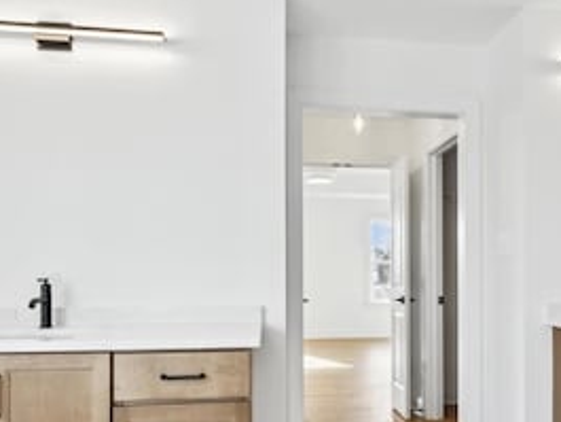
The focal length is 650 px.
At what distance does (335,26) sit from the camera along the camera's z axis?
136 inches

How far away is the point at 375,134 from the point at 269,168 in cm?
294

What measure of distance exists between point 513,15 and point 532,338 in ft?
5.23

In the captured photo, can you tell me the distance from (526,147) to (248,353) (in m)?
1.74

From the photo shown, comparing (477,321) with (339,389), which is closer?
(477,321)

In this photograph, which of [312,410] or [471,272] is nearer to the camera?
[471,272]

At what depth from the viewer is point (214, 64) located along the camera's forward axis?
295 cm

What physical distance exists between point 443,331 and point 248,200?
259cm

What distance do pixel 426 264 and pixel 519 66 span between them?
1882 millimetres

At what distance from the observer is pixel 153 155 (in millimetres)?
2900

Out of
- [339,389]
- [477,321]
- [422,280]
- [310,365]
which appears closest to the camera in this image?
[477,321]

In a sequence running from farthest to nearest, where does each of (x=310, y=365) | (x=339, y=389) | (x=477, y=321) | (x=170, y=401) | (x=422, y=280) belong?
(x=310, y=365) > (x=339, y=389) > (x=422, y=280) > (x=477, y=321) > (x=170, y=401)

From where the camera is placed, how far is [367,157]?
5.64 meters

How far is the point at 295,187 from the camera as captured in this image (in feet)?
11.5

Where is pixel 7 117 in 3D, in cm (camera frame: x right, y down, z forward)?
(-112, -38, 286)

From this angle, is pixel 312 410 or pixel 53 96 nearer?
pixel 53 96

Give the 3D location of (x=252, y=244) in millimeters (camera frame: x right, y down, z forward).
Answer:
(-114, 155, 2886)

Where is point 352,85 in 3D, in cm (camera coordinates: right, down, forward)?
(40, -67, 359)

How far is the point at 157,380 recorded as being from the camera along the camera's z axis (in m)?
2.21

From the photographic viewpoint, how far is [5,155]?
2841 millimetres

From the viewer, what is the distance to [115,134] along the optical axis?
2894 mm

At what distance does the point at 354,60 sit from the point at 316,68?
0.22m

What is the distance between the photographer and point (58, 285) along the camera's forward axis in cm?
280
